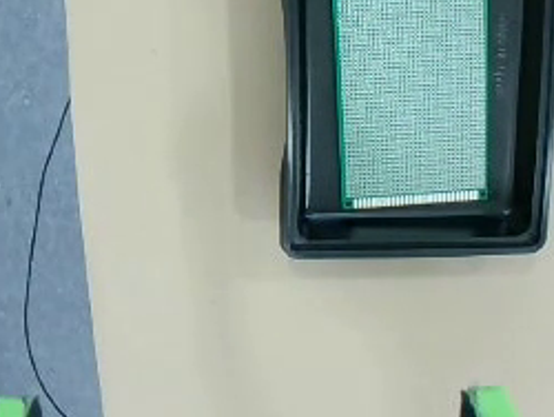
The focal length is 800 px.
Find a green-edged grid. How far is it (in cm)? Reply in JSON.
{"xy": [413, 34], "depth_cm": 39.7}
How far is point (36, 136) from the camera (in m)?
1.297
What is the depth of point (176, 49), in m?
0.403
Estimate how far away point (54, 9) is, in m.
1.235
